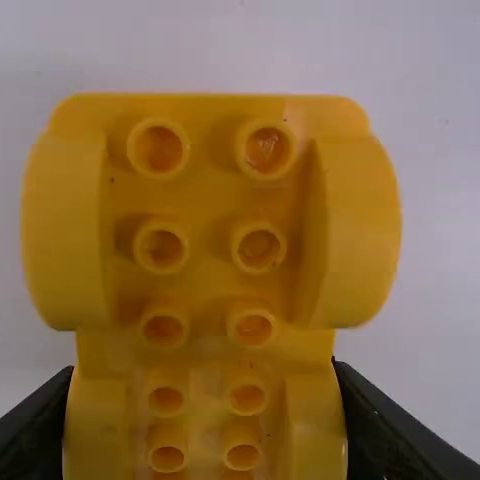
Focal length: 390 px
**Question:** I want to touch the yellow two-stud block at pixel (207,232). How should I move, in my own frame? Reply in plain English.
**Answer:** The fingertips need to go 0.0 centimetres right, 4.4 centimetres up and 0.7 centimetres back.

